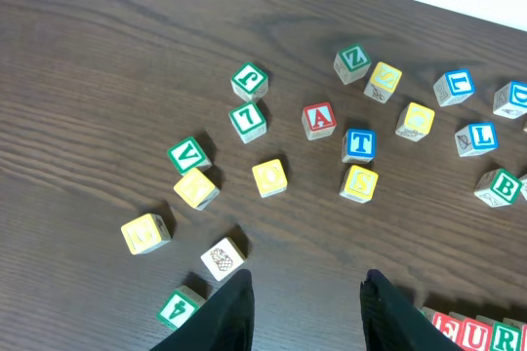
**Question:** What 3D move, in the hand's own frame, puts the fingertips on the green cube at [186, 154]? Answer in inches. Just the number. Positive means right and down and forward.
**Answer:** (-4.7, 2.0, 8.9)

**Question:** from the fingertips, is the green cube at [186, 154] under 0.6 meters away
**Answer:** yes

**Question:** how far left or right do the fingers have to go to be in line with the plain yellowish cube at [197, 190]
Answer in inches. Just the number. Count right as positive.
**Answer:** -4.2

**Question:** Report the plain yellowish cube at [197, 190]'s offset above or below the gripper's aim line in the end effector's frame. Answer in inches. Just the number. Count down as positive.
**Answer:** 3.1

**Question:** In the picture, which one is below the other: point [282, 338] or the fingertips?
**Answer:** point [282, 338]

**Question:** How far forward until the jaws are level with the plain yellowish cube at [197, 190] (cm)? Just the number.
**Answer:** 20.5

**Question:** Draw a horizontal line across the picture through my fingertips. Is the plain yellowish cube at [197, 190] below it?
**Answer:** no

